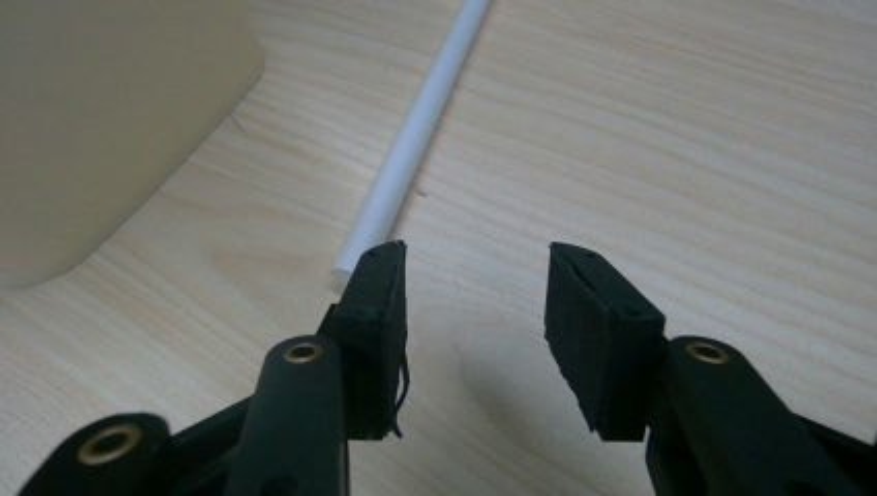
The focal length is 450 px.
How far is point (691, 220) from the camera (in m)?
0.157
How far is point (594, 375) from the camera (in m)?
0.076
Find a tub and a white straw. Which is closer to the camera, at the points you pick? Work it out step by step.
Tub: pixel (102, 125), depth ≈ 14.2 cm
White straw: pixel (414, 149), depth ≈ 17.2 cm
Comparison: 14.2 < 17.2
Answer: tub
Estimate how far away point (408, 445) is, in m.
0.125
